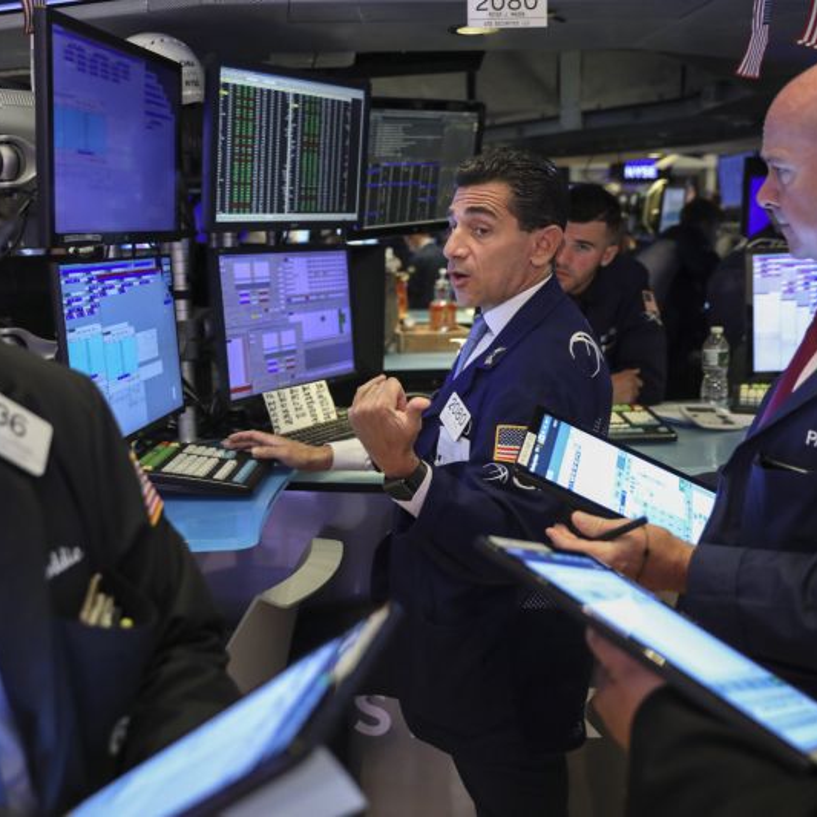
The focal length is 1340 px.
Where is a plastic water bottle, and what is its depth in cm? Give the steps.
Pixel: (716, 370)
Opposite edges: (716, 327), (716, 406)
Size in pixels = 406 - 327 = 79 px
True size: about 18.0 cm
Depth = focal length * true size / size in pixels = 1340 * 18.0 / 79 = 305.3 cm
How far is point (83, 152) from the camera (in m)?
1.889
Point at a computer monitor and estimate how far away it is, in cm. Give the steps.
Pixel: (104, 137)
Opposite edges: (83, 23), (123, 238)
Size in pixels = sqrt((123 - 83)^2 + (238 - 23)^2) = 219 px
True size: about 31.5 cm
Depth = focal length * true size / size in pixels = 1340 * 31.5 / 219 = 192.7 cm
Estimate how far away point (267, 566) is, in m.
2.439
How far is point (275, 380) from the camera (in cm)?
243.7
